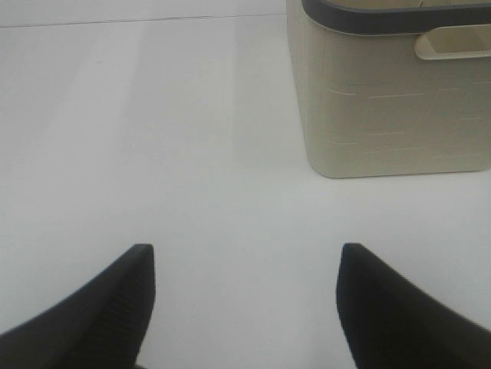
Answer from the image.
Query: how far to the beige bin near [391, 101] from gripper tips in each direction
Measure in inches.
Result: right 5.4 inches, then up 0.3 inches, then forward 9.7 inches
